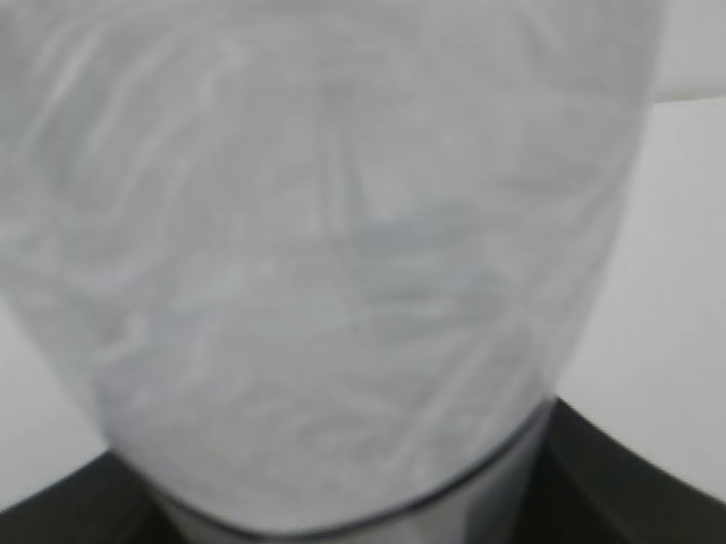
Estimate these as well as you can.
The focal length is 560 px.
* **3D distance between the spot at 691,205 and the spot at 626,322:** 89 millimeters
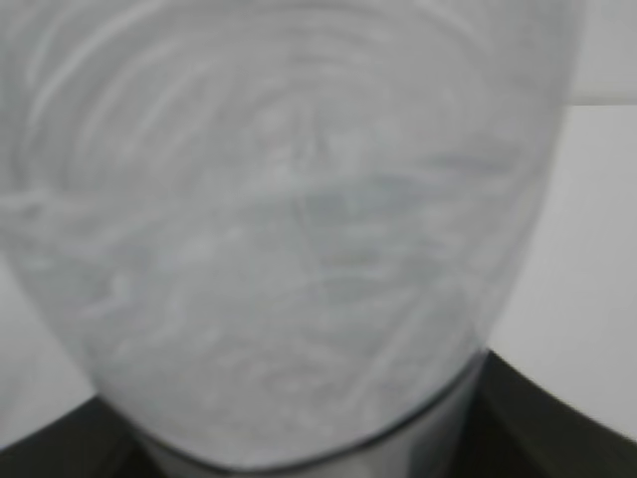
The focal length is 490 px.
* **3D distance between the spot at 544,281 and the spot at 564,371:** 58 millimeters
